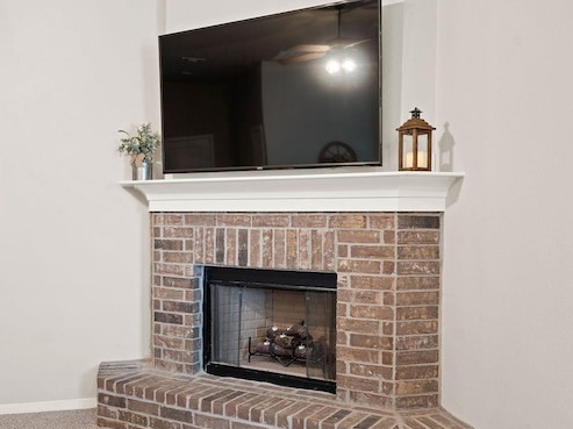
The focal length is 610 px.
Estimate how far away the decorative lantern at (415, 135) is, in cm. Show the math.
Endpoints: (415, 107), (415, 171)
Actual size ≈ 27.9 cm
Size in the image = 171 − 107 = 64 px
Distance from the camera = focal length × actual size ÷ size in the image = 610 × 27.9 ÷ 64 = 265.9 cm
